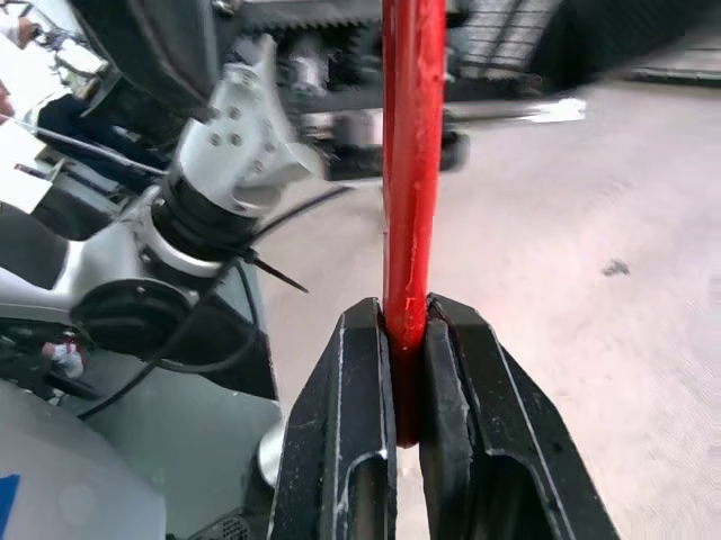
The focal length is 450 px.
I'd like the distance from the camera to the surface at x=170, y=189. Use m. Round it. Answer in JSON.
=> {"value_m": 0.24}
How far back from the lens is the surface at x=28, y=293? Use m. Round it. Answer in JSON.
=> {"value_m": 0.24}
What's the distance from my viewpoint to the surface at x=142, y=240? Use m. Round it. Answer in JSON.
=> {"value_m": 0.26}
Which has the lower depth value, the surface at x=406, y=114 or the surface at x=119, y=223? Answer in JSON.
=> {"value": "surface at x=406, y=114"}
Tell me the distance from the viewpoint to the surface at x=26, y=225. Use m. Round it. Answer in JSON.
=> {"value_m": 0.25}
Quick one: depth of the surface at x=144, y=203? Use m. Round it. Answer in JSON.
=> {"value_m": 0.26}
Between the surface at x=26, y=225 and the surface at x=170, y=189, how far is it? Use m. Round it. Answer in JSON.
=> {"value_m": 0.09}
